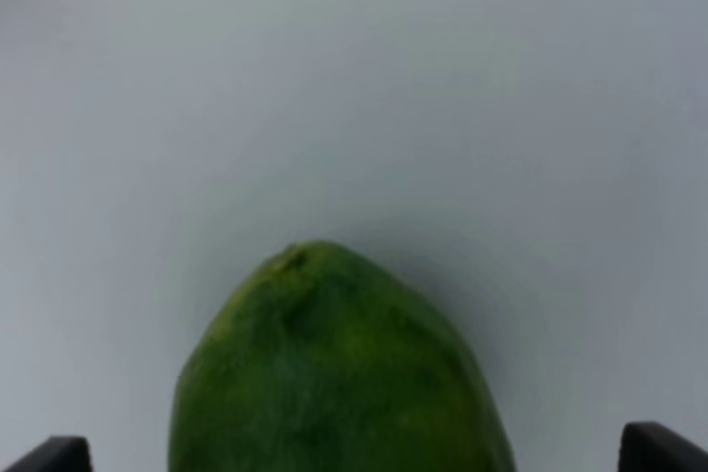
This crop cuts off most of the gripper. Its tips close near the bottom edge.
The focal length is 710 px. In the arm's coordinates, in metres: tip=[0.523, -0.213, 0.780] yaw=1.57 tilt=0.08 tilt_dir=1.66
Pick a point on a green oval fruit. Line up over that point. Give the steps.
Green oval fruit: pixel (344, 411)
Spot straight below the gripper: (359, 467)
Error right in the image ≈ -0.004 m
Error up in the image ≈ 0.019 m
Image right, in the arm's axes = (cos(yaw), sin(yaw)) = (cos(1.57), sin(1.57)) = (0.001, 1.000)
Image up, in the arm's axes = (-sin(yaw), cos(yaw)) = (-1.000, 0.001)
Move = error right × image right + error up × image up = -0.004 × (0.001, 1.000) + 0.019 × (-1.000, 0.001) = (-0.019, -0.004) m
New position = tip + move = (0.523, -0.213) + (-0.019, -0.004) = (0.504, -0.217) m
Distance to move = √((-0.019)² + (-0.004)²) = 0.019 m
Lined up already (within 0.02 m)? 0.019 < 0.02, so yes
